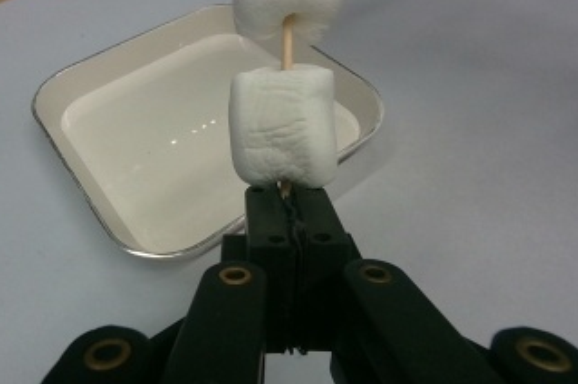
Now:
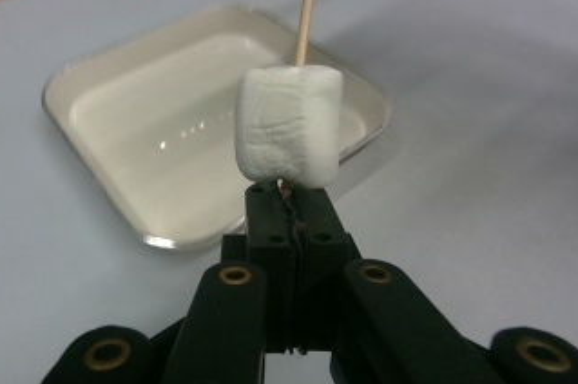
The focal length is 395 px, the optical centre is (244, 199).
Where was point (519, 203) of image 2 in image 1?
[519, 206]
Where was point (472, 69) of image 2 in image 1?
[472, 65]
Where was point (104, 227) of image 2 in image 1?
[93, 237]
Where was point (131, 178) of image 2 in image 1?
[121, 186]
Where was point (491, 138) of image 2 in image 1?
[492, 137]
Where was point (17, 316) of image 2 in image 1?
[5, 329]
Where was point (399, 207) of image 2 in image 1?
[394, 212]
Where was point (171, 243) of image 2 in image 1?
[156, 255]
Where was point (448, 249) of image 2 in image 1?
[444, 255]
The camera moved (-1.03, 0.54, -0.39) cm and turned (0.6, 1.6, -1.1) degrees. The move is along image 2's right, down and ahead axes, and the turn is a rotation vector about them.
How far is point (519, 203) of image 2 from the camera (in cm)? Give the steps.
Same point in image 1: (519, 206)
Lens distortion: small
Without the rotation = (519, 206) rotated by (-0.6, -1.6, 1.1) degrees = (503, 215)
Shift in x = 503 - 519 = -16 px
Pixels from centre = 503 - 244 = 259 px
Depth = (focal length * move right - pixels from centre * move ahead) / shift = (395 * (-1.03) - 259 * (-0.39)) / (-16) = (-406.85 - (-101.01)) / (-16) = -305.84 / (-16) = 19.1 cm
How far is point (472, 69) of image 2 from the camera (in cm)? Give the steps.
Same point in image 1: (472, 65)
Lens distortion: small
Without the rotation = (472, 65) rotated by (-0.6, -1.6, 1.1) degrees = (459, 76)
Shift in x = 459 - 472 = -13 px
Pixels from centre = 459 - 244 = 215 px
Depth = (focal length * move right - pixels from centre * move ahead) / shift = (395 * (-1.03) - 215 * (-0.39)) / (-13) = (-406.85 - (-83.85)) / (-13) = -323 / (-13) = 24.8 cm
